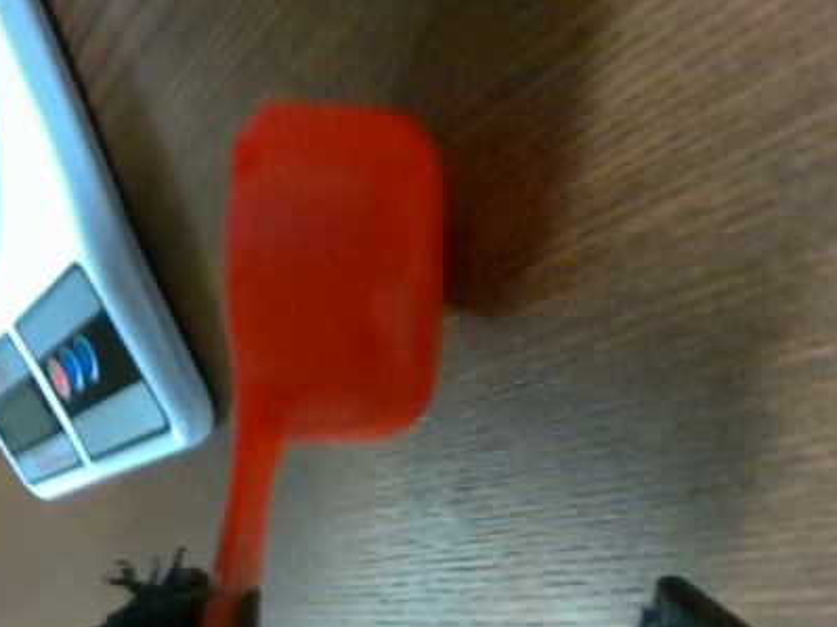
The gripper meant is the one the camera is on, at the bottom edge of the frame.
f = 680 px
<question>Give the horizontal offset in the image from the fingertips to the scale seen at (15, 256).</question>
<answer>13.7cm to the left</answer>
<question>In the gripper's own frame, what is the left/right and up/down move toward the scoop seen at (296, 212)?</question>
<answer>2.0cm to the left; 5.0cm up</answer>
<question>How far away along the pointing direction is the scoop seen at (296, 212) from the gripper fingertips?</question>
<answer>Around 2.4cm</answer>
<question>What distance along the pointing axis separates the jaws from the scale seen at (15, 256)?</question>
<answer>Around 13.9cm</answer>
